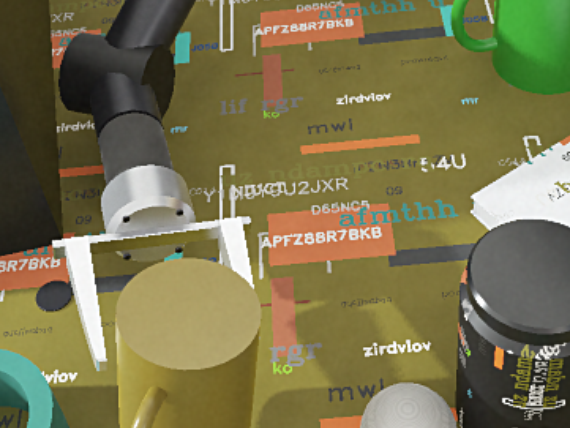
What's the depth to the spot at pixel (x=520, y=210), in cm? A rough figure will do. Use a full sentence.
The distance from the camera to the spot at pixel (x=520, y=210) is 73 centimeters.
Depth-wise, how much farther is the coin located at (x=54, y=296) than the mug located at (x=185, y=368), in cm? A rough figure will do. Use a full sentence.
The offset in depth of the coin located at (x=54, y=296) relative to the mug located at (x=185, y=368) is 20 centimeters.
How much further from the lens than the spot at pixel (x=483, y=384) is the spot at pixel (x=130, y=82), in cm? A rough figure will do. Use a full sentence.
The front-to-back separation from the spot at pixel (x=483, y=384) back to the spot at pixel (x=130, y=82) is 17 centimeters.
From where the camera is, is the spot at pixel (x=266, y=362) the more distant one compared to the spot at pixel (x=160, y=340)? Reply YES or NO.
YES
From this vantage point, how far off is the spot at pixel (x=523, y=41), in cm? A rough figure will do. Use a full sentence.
The range from the camera to the spot at pixel (x=523, y=41) is 79 centimeters.
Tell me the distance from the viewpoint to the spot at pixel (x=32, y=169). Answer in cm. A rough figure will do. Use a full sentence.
The depth of the spot at pixel (x=32, y=169) is 71 centimeters.
